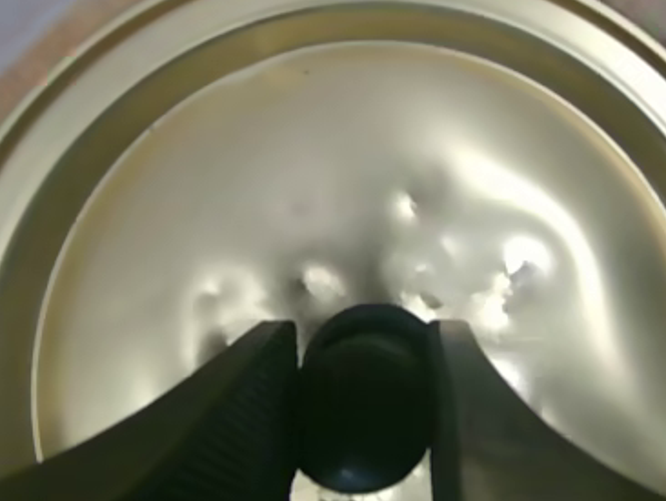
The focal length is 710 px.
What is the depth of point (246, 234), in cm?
14.9
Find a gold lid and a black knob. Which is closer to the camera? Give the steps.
Gold lid: pixel (390, 173), depth ≈ 15.0 cm
Black knob: pixel (364, 425), depth ≈ 11.3 cm
Compare the depths: 11.3 < 15.0
Answer: black knob
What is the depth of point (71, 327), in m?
0.149
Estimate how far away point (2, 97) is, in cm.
31.6
